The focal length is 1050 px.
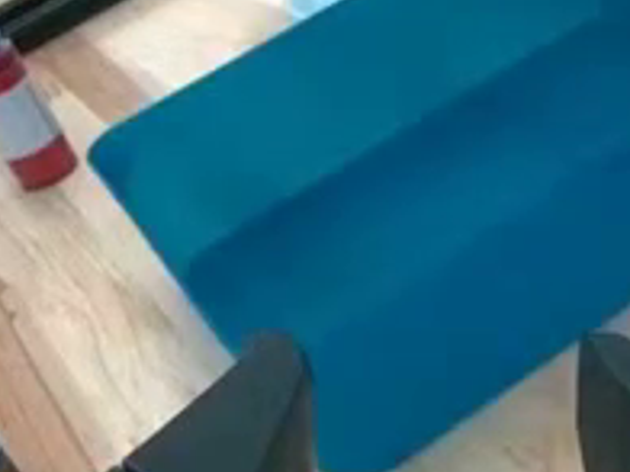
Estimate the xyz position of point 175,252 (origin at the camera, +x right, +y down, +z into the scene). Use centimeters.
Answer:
(-6.1, 0.7, 45.6)

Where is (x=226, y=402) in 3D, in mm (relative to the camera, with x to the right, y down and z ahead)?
(-7, 14, 87)

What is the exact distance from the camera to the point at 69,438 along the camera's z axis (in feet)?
1.281

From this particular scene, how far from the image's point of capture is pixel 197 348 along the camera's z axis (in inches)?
16.03

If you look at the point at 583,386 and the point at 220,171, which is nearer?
the point at 583,386

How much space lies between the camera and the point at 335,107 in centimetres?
46.6

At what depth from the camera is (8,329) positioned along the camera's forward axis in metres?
0.465

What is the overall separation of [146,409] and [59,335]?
0.255ft

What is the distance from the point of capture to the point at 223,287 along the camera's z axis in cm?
43.1

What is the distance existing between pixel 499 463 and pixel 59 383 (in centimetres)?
19.2

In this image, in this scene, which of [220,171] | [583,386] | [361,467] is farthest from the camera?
[220,171]

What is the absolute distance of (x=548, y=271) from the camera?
31.0 cm

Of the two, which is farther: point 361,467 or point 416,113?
point 416,113

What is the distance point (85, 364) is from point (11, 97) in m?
0.178

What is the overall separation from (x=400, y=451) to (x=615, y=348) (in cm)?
22.5

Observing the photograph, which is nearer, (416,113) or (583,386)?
(583,386)

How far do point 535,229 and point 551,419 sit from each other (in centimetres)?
6.1

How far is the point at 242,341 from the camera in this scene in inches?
15.72

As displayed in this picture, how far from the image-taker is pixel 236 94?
44.6cm

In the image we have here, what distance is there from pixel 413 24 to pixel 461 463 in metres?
0.222

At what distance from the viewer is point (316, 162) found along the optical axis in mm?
470

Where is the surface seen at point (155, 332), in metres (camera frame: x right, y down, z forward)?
(-0.064, 0.039, 0.424)

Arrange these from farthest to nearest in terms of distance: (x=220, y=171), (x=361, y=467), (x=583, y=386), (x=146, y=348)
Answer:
(x=220, y=171) > (x=146, y=348) > (x=361, y=467) > (x=583, y=386)
